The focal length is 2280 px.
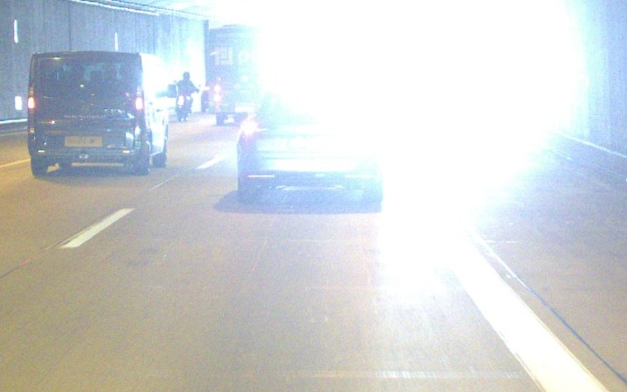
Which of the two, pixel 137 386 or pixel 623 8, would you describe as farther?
pixel 623 8

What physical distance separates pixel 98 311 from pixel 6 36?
52775mm

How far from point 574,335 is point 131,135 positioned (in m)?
21.0

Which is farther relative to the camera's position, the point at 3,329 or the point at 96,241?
the point at 96,241

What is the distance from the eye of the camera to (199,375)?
11719 mm

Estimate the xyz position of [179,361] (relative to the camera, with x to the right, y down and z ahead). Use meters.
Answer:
(-0.72, 0.89, 12.27)

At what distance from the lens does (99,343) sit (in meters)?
13.1

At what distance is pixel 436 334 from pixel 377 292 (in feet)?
9.20

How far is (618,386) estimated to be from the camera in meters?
11.5

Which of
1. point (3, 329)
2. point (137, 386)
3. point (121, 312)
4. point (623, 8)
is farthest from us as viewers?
point (623, 8)

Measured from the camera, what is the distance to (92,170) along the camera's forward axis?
34.2m

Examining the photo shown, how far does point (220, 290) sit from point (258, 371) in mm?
4461

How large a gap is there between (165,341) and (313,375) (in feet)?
5.20

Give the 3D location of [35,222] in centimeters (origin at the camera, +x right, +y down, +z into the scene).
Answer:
(-292, 27, 2392)

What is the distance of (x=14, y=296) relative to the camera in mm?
15848

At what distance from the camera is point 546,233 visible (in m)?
22.6

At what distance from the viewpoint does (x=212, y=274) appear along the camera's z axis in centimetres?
1768

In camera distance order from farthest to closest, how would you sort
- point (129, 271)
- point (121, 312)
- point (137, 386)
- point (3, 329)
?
point (129, 271)
point (121, 312)
point (3, 329)
point (137, 386)

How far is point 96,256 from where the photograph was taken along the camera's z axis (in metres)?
19.2

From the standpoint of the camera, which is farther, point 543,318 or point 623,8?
point 623,8

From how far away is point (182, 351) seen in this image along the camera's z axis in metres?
12.8

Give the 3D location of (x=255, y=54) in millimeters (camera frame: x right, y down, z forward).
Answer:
(-1807, -4376, 70910)

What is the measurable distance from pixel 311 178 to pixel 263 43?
44.7 m
